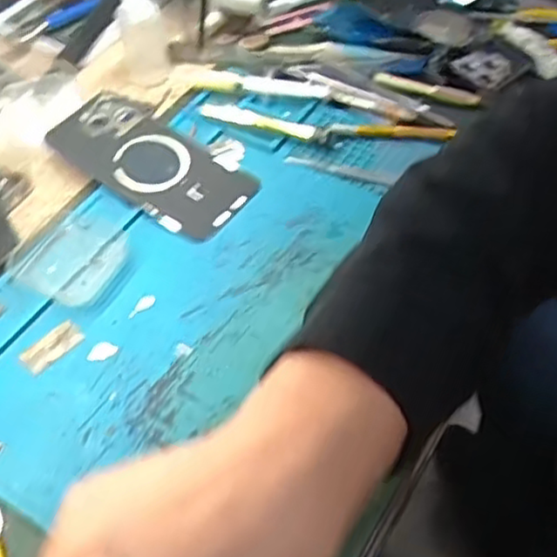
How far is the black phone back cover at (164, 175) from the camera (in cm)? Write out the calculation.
Edges: (74, 112), (232, 217)
True size ≈ 14.0 cm
Size in pixels = √((232 - 74)² + (217 - 112)²) = 190 px
Focal length ≈ 690 px
Distance = focal length · true size / size in pixels = 690 · 14.0 / 190 = 50.8 cm
